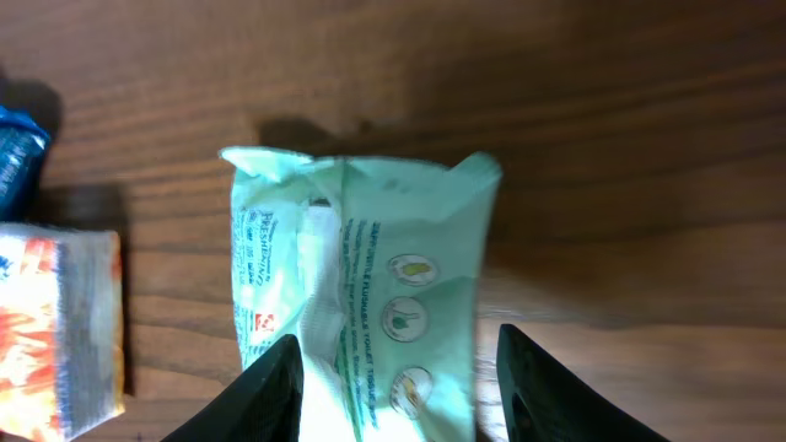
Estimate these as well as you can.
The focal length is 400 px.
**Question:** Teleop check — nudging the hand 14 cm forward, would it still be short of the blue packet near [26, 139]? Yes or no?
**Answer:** no

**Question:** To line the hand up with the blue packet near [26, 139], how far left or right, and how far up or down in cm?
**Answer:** 13.8 cm to the left, 3.7 cm up

